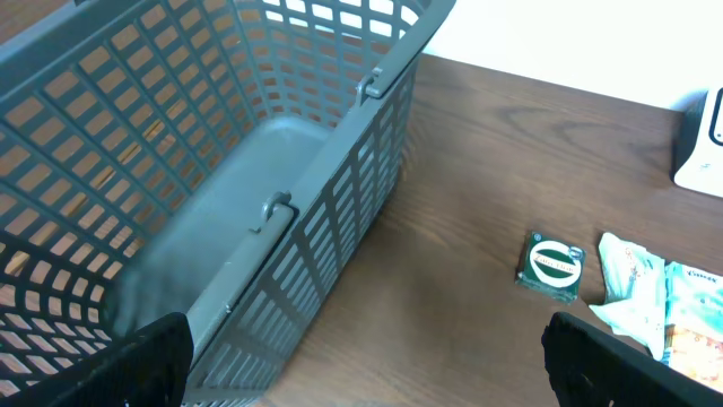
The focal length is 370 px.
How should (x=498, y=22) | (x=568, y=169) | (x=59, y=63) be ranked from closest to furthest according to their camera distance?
(x=59, y=63), (x=568, y=169), (x=498, y=22)

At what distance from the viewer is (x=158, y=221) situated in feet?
1.501

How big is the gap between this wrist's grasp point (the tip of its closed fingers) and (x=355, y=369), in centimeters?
33.8

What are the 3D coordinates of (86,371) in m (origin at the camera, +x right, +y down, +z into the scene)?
(-0.051, 0.031, 0.067)

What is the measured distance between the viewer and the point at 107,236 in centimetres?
40.3

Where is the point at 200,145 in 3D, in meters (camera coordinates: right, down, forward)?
(-0.212, -0.076, 0.472)

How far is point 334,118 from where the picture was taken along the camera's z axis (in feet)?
1.688

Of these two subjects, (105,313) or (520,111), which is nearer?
(105,313)

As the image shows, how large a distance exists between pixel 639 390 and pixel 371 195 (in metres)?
0.311

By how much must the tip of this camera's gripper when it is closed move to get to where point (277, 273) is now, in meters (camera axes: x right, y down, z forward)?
(-0.054, 0.010, 0.136)

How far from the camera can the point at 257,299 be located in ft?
0.717

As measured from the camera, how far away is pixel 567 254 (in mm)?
419

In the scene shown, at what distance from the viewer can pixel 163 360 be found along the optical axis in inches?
3.37

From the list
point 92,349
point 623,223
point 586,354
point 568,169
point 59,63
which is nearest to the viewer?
point 586,354

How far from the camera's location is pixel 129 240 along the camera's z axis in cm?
43.1

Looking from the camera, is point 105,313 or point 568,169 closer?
point 105,313

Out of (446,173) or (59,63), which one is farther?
(446,173)

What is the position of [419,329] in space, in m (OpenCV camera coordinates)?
(0.063, 0.143, 0.418)

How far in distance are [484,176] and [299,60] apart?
293 millimetres

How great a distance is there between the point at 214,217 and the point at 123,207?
0.106 metres

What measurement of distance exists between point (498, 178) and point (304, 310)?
1.075 feet

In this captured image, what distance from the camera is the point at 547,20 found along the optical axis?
1.770 ft

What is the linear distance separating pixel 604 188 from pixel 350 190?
0.397m

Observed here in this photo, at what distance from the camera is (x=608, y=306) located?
39.0 centimetres

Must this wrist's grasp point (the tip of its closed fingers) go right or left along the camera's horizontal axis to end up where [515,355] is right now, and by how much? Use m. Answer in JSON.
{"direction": "right", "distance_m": 0.165}

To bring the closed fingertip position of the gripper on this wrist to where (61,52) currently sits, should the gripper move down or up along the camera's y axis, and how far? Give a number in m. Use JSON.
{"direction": "up", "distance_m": 0.151}

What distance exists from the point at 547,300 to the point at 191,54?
0.488 m
